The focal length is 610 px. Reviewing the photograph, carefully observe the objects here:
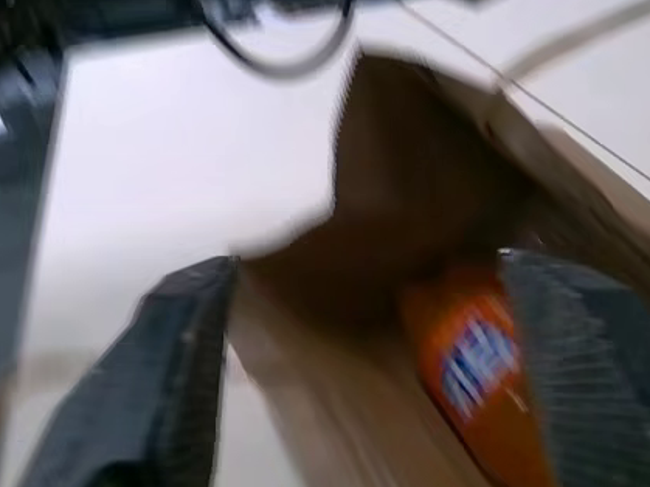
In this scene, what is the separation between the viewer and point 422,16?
0.63 m

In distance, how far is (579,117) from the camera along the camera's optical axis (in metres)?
0.46

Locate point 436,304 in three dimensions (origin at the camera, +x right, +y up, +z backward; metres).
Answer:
(0.046, -0.025, -0.256)

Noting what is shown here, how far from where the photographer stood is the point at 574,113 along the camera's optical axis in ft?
1.50

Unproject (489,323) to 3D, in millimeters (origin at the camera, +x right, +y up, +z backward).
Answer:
(62, -30, -233)

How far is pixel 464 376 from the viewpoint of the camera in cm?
23.2

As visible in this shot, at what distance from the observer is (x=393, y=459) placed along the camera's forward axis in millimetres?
239

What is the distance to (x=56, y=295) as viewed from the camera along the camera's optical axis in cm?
33.0

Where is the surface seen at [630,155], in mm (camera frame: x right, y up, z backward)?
(204, 59, -409)

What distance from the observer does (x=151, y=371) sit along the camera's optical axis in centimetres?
6.7

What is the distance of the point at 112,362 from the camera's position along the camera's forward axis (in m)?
0.07

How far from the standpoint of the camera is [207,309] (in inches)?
3.05

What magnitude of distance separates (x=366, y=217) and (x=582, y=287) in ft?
0.58
